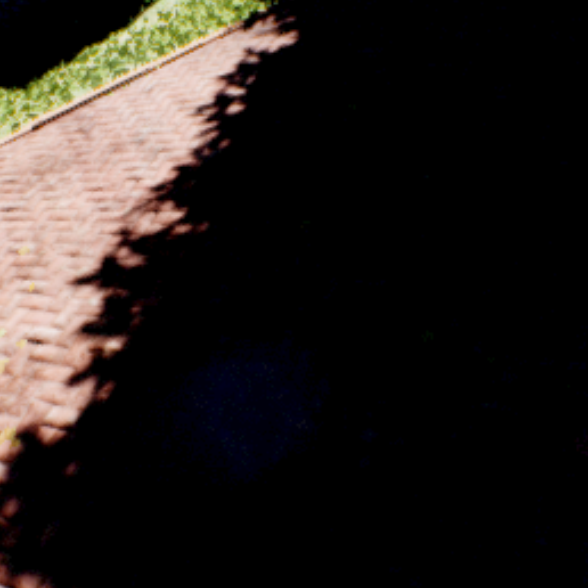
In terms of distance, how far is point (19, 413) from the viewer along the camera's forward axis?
16.2ft

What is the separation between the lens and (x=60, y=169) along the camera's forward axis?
25.4 feet

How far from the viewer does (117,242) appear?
6253 millimetres

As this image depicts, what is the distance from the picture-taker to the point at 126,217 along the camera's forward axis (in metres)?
6.54

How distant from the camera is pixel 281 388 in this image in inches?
177

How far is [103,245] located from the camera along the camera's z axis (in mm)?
6291
